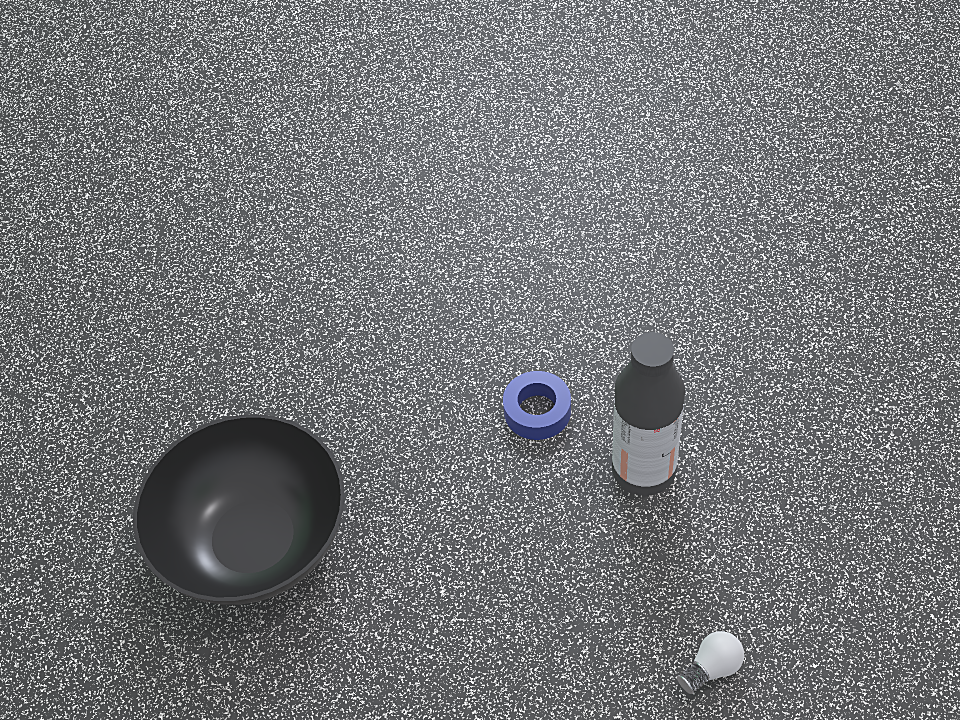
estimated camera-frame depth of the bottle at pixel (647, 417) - 38.4 in
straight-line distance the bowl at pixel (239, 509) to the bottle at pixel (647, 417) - 13.4 in
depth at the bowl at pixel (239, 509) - 42.5 in
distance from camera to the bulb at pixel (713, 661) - 37.6 in
